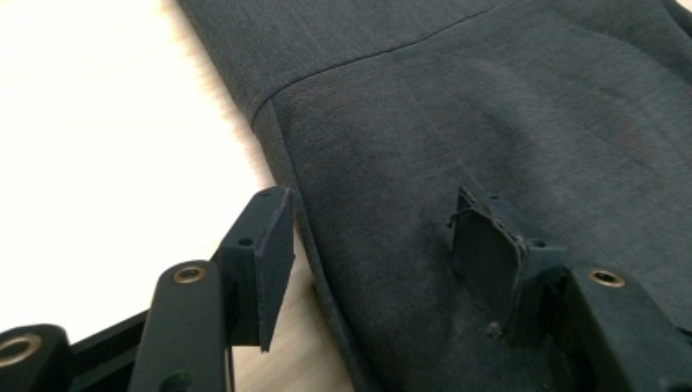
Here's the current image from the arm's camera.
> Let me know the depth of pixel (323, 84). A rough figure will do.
roughly 7 in
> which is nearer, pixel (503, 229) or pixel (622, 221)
pixel (503, 229)
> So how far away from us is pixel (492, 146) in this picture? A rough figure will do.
roughly 7 in
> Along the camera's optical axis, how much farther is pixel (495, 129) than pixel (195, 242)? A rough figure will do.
roughly 2 in
